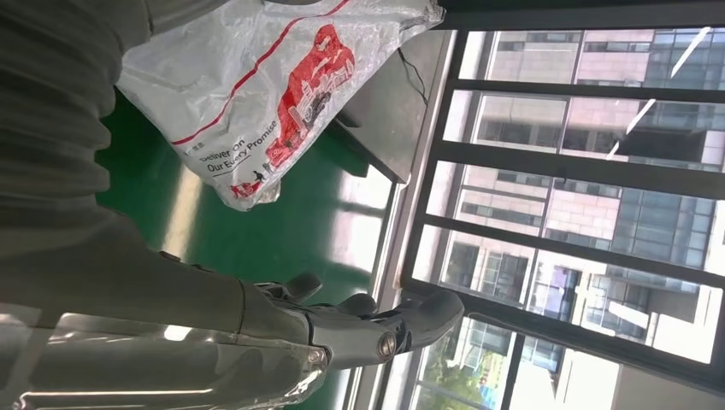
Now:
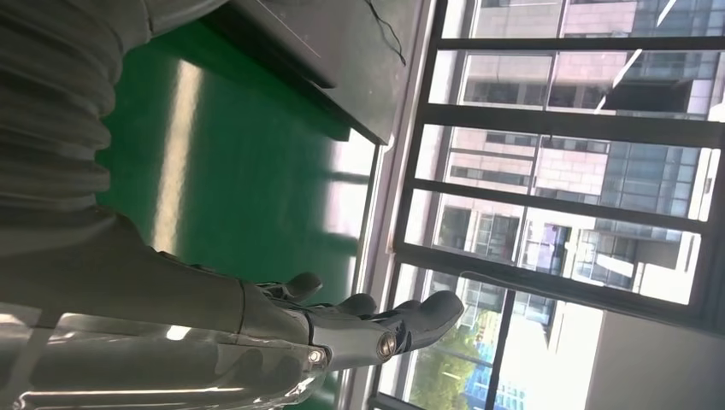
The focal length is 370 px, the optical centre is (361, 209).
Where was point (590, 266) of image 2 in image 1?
[601, 312]
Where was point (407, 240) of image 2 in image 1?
[414, 276]
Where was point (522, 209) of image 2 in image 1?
[532, 250]
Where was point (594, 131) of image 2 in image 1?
[606, 177]
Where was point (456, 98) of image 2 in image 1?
[469, 136]
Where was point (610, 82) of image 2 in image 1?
[623, 128]
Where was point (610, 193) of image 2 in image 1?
[622, 238]
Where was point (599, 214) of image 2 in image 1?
[611, 261]
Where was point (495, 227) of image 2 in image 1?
[503, 266]
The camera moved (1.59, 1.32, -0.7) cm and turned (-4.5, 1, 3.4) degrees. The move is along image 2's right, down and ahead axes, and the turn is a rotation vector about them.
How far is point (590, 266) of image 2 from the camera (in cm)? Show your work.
In image 1: (601, 312)
Lens distortion: small
With the camera's turn undone = (601, 312) rotated by (4.5, -1, -3.4) degrees = (593, 267)
Parallax in x = 593 − 590 = 3 px, too small to triangulate
Depth ≈ 276.9 cm
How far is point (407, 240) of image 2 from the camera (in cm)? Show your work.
In image 1: (414, 276)
Lens distortion: small
With the camera's turn undone = (414, 276) rotated by (4.5, -1, -3.4) degrees = (410, 243)
Parallax in x = 410 − 407 = 3 px, too small to triangulate
Depth ≈ 335.7 cm
